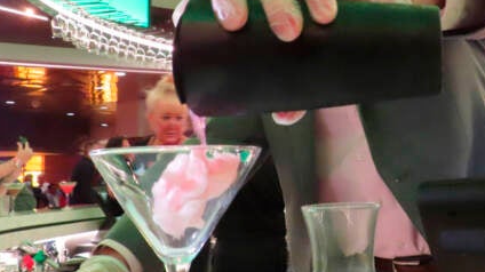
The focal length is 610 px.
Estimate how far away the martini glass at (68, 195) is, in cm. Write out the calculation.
Opposite edges: (66, 181), (68, 206)
True size ~ 22.6 cm
Apparent size = sqrt((68 - 66)**2 + (206 - 181)**2) = 25 px
Depth = focal length * true size / apparent size = 610 * 22.6 / 25 = 551.4 cm
